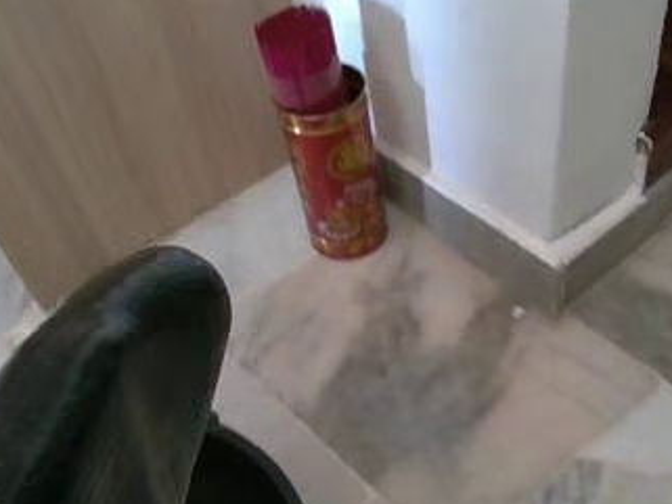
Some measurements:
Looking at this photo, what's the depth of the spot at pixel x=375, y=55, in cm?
101.1
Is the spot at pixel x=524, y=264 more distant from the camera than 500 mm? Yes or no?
Yes
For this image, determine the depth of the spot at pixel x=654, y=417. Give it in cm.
88.9
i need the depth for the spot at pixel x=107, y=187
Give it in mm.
1101
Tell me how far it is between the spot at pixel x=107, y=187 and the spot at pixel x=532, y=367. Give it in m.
0.578
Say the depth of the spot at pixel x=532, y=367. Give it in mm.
961
